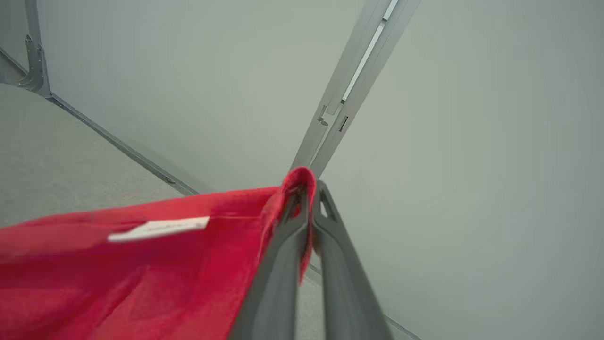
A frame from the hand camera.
> does the spot at pixel (524, 233) sit further than 270 millimetres away from the lens
Write 1 for yes and 0 for no.
1
> How far is the spot at pixel (326, 122) from where the picture was taken? Give it in millimeters.
488 millimetres
> I'd like the distance from the camera to the spot at pixel (313, 134). Give it in millimeters.
508 millimetres
> If I'm looking through this camera, how far away is the spot at pixel (366, 91)? Give it in millimeters.
444 millimetres
> Quick sanity check: the spot at pixel (316, 13) more than 300 millimetres out from the camera? Write 1 for yes and 0 for no.
1
> Along the viewing direction, how far away is the spot at pixel (372, 133)? Give it in millimeters.
467 millimetres
> distance the spot at pixel (326, 122) and the spot at pixel (524, 233)
Give it in millimeters.
444 millimetres
